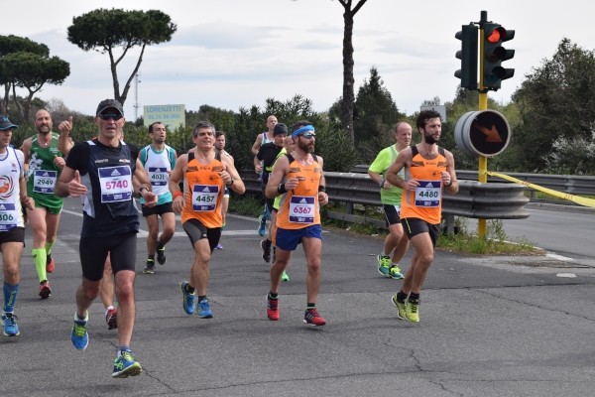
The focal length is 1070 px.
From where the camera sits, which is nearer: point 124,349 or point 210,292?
point 124,349

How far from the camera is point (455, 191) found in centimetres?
965

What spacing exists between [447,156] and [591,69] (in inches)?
1196

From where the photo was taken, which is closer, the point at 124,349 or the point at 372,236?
the point at 124,349

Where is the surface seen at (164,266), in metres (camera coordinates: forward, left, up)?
(13.45, 1.68, -0.86)

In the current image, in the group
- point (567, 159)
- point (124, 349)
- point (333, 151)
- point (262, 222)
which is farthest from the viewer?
point (567, 159)

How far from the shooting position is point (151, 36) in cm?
6644

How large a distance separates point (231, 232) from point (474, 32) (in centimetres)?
562

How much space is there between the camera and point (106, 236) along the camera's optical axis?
743 cm

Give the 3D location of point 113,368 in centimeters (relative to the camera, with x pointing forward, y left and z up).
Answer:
(722, 124, -115)

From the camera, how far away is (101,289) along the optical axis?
9.03 m

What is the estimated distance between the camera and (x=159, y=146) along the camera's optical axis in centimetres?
1307

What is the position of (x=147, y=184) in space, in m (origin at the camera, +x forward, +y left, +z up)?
(8.13, 1.14, 0.11)

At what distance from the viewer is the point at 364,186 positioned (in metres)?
17.6

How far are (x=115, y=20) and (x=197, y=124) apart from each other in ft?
189

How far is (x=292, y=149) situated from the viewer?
10.5 meters

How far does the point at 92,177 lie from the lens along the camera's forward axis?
7477mm

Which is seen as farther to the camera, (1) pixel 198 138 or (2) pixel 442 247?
(2) pixel 442 247

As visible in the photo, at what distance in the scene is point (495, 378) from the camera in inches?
278

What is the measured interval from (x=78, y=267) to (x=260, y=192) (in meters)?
9.88

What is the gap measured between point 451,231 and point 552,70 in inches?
1088

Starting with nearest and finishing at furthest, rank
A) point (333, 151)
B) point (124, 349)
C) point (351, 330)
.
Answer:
1. point (124, 349)
2. point (351, 330)
3. point (333, 151)

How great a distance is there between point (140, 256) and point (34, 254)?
3913 millimetres
